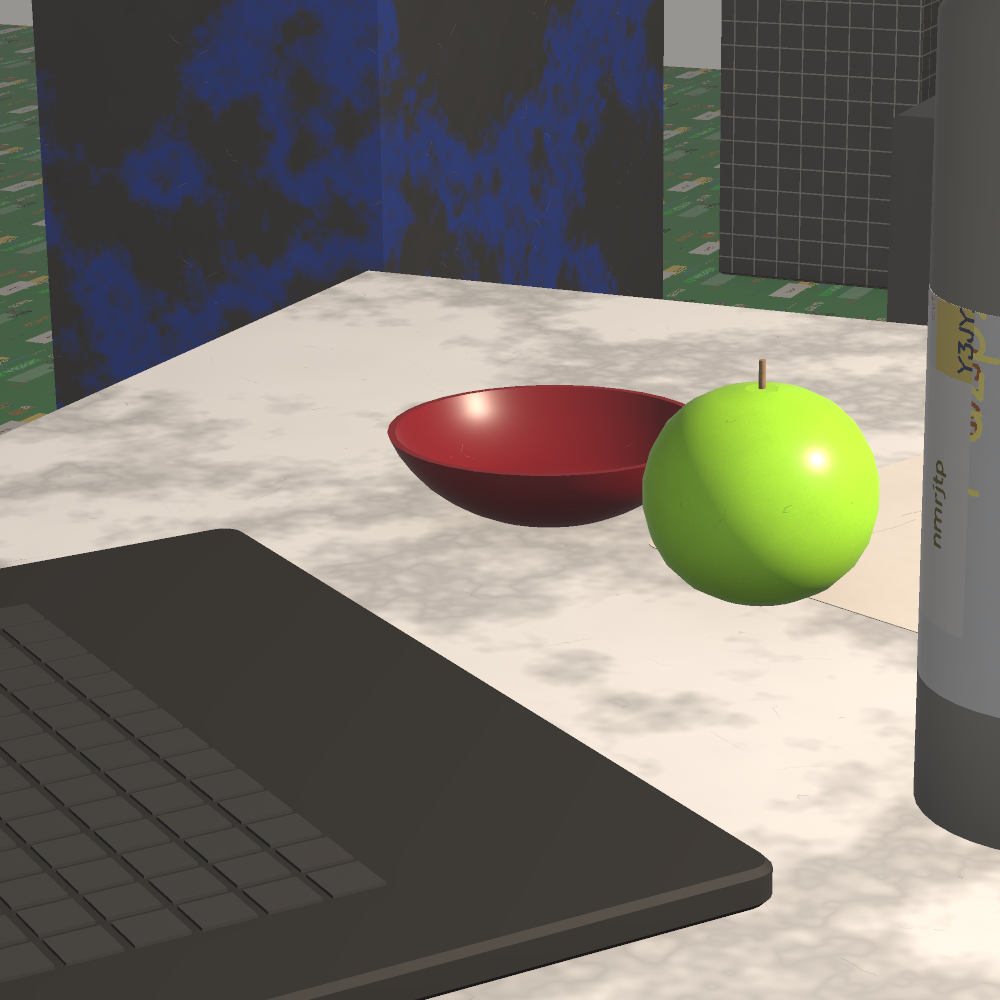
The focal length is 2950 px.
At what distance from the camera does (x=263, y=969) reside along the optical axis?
0.747m

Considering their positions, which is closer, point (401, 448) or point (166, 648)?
point (166, 648)

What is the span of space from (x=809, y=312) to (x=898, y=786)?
3.151m

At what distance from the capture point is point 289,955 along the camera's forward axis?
0.754 meters

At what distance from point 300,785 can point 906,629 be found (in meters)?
0.253

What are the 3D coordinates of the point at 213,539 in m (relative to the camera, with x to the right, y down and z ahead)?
(-0.105, 0.014, 1.078)

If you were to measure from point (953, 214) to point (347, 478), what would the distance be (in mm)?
433

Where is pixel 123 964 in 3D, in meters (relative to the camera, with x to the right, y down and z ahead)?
(-0.096, 0.118, 0.750)

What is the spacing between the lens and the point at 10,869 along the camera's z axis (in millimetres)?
804

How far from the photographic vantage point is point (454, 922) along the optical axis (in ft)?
2.530

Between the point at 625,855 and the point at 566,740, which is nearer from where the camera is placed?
the point at 625,855

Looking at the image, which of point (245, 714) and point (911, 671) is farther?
point (911, 671)

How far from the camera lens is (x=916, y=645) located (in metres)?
0.997

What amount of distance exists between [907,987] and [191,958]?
184mm

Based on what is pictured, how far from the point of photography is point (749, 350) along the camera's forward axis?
1373 mm

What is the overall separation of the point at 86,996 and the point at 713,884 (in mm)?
172

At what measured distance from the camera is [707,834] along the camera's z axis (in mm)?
822

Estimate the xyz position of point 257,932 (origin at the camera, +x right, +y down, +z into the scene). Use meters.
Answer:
(-0.063, 0.113, 0.767)

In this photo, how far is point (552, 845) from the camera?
81.6 cm

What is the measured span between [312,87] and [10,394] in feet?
4.469

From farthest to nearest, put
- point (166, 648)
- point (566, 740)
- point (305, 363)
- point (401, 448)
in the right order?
point (305, 363)
point (401, 448)
point (166, 648)
point (566, 740)

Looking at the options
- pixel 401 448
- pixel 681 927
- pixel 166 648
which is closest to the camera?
pixel 681 927

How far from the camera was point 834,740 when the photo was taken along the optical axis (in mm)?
918
